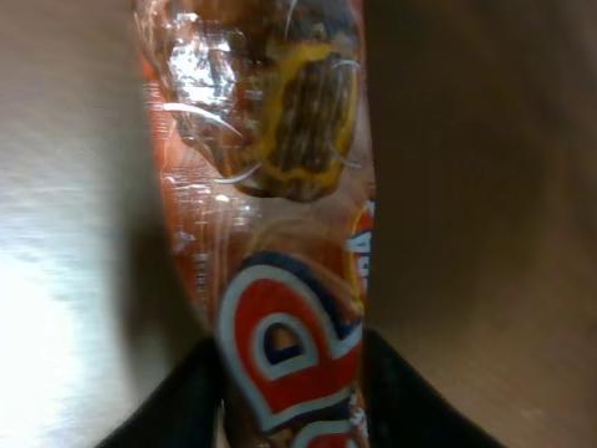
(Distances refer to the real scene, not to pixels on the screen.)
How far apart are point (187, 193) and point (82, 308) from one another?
0.041 metres

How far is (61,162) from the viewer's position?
81 mm

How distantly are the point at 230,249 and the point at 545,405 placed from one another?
0.419 feet

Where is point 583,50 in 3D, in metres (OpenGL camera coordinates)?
(0.076, 0.046, -0.110)

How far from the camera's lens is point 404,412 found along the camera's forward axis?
0.214ft

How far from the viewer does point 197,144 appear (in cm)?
6.9

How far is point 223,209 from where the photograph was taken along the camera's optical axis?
0.230 ft

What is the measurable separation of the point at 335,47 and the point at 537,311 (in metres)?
0.106

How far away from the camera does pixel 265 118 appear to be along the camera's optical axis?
6.7 cm

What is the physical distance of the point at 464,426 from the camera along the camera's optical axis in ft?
0.193

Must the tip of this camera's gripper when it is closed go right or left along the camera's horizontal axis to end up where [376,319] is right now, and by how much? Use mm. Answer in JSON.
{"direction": "right", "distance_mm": 26}

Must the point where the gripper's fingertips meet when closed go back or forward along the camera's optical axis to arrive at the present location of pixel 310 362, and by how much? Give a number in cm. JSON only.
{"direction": "back", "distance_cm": 2.1}

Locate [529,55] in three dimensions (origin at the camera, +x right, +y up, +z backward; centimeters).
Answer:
(5.9, 4.4, -10.6)

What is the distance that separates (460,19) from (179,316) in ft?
0.323

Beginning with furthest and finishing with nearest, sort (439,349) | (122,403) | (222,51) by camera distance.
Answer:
(439,349)
(122,403)
(222,51)

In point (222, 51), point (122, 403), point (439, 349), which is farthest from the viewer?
point (439, 349)

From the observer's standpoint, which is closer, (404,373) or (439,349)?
(404,373)

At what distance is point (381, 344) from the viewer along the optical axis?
87mm

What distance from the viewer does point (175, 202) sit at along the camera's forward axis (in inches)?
2.89

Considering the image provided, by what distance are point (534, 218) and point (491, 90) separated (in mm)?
39

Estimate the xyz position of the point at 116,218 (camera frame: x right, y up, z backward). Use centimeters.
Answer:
(-4.0, 0.1, -8.7)

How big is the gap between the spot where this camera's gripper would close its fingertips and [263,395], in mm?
21

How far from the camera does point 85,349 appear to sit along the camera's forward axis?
9.1 cm

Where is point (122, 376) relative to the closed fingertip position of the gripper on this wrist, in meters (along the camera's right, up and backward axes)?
(-0.038, -0.002, 0.000)

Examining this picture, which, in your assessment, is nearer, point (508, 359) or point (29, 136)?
point (29, 136)

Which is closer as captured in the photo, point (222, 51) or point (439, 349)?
point (222, 51)
